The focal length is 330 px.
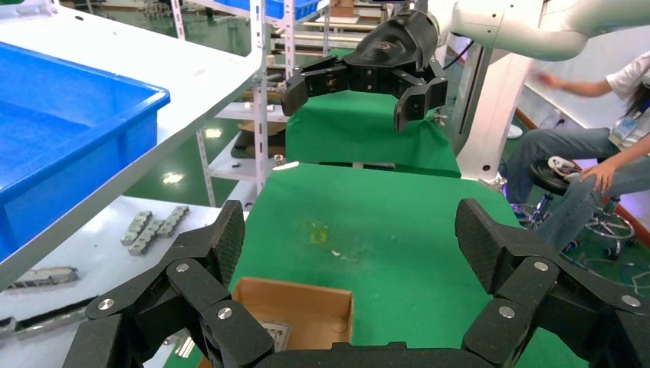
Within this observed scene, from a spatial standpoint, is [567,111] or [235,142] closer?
[235,142]

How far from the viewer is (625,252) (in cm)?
190.1

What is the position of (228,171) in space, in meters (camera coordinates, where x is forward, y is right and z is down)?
(1.710, -0.497, -0.086)

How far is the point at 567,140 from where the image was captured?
1799mm

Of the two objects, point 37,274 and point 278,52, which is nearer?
point 37,274

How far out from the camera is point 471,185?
33.80 inches

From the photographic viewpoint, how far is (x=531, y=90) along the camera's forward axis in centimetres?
329.4

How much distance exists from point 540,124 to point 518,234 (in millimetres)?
3517

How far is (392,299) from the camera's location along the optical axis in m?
0.557

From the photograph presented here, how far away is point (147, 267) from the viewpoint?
2.414ft

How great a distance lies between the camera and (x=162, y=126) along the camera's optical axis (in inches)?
16.64

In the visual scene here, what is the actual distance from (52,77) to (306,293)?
426mm

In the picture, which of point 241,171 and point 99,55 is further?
point 241,171

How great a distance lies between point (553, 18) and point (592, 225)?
1934 millimetres

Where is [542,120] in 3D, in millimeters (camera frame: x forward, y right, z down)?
(3070, 2008, -626)

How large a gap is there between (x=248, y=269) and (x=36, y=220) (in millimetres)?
377

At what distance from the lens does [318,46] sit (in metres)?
2.413

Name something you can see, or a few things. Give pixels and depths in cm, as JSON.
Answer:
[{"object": "green worktop", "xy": [368, 238], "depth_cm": 68.0}, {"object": "box", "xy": [306, 306], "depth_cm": 51.8}]
